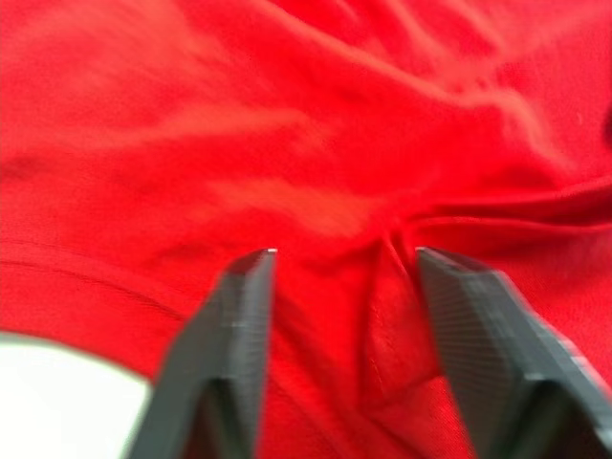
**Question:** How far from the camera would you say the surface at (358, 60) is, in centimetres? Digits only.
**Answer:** 11.4

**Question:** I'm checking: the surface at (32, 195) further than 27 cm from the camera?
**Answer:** no

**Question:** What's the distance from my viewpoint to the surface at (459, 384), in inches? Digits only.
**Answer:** 2.9

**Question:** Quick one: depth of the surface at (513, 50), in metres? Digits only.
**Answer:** 0.117

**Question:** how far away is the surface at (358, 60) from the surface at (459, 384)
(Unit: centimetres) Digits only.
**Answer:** 9.2

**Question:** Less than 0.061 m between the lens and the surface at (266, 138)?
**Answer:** no

